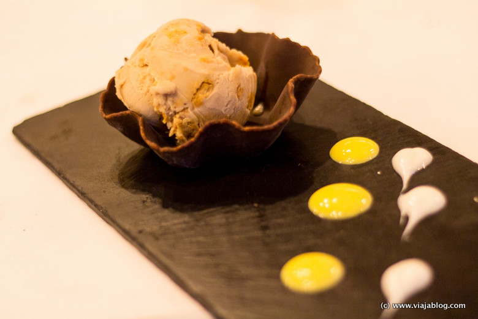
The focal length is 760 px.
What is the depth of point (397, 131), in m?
0.31
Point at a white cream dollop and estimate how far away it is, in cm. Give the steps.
Position in the image: (419, 206)
Opposite edges: (400, 223), (439, 189)
Size in the image = √((439 - 400)² + (223 - 189)²) = 52 px
Physical size ≈ 1.9 cm
Depth = focal length × physical size / size in the image = 760 × 1.9 / 52 = 27.8 cm
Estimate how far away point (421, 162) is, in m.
0.29
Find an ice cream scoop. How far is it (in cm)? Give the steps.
Position in the image: (186, 79)
Opposite edges: (116, 71), (256, 86)
Size in the image = √((256 - 116)² + (86 - 71)²) = 141 px
Physical size ≈ 5.5 cm
Depth = focal length × physical size / size in the image = 760 × 5.5 / 141 = 29.6 cm
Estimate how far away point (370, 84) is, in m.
0.38
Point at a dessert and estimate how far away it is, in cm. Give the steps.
Position in the image: (230, 135)
Opposite edges: (136, 142), (320, 67)
Size in the image = √((320 - 136)² + (142 - 67)²) = 199 px
Physical size ≈ 7.8 cm
Depth = focal length × physical size / size in the image = 760 × 7.8 / 199 = 29.8 cm
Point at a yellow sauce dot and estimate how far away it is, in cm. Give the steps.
Position in the image: (312, 272)
Opposite edges: (280, 276), (344, 268)
Size in the image = √((344 - 280)² + (276 - 268)²) = 64 px
Physical size ≈ 2.2 cm
Depth = focal length × physical size / size in the image = 760 × 2.2 / 64 = 26.1 cm
